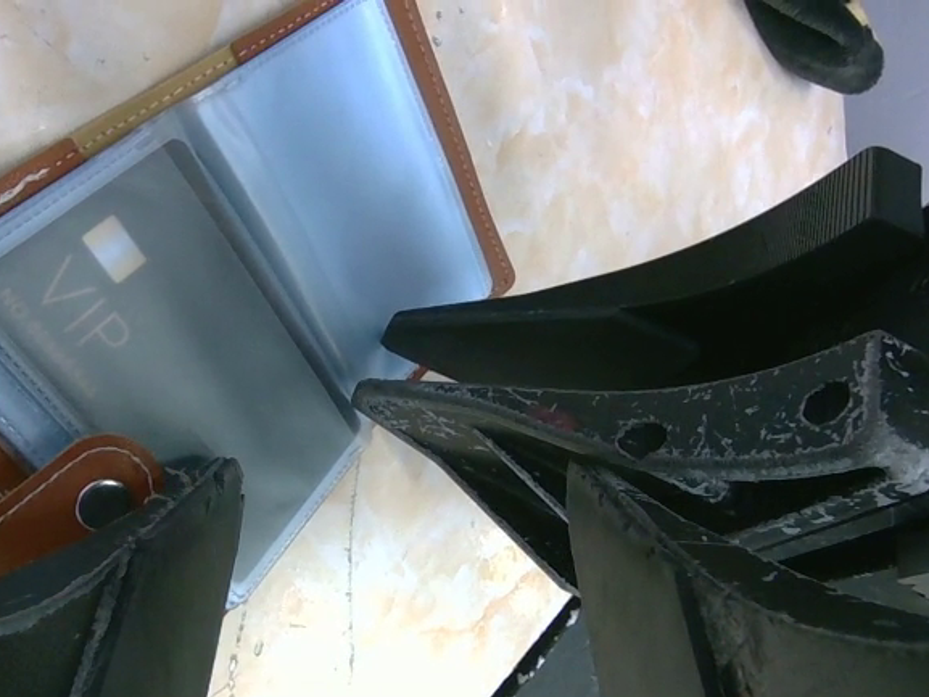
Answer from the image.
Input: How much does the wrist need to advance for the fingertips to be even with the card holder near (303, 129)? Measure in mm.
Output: ~77 mm.
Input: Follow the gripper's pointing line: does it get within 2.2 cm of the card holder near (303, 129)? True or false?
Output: False.
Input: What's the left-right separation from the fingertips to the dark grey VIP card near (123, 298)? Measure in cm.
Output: Left by 5.7 cm.
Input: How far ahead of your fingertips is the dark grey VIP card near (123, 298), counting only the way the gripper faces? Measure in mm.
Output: ~24 mm.
